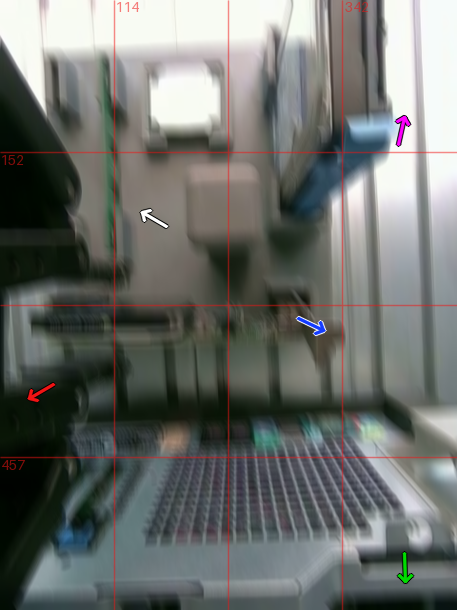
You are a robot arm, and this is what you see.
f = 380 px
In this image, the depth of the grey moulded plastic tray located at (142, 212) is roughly 28 cm.
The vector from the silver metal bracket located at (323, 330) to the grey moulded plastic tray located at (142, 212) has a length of 18 cm.
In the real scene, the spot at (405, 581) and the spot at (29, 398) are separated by 15 cm, point to point.
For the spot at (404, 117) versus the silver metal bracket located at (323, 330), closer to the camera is the silver metal bracket located at (323, 330).
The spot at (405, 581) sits 13 cm from the camera.
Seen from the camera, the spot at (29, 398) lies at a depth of 8 cm.
